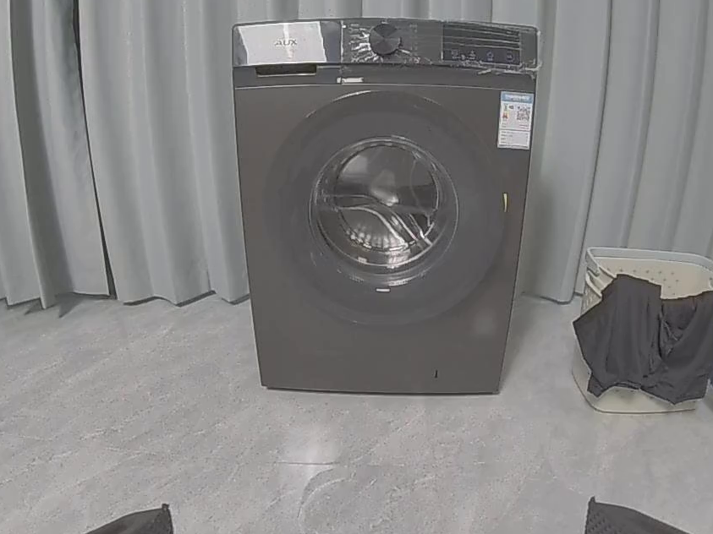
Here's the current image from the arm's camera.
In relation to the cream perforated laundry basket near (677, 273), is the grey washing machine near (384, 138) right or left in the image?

left

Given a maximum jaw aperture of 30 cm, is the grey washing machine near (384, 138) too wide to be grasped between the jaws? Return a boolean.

true

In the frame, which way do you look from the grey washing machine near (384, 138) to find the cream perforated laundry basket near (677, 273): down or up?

down

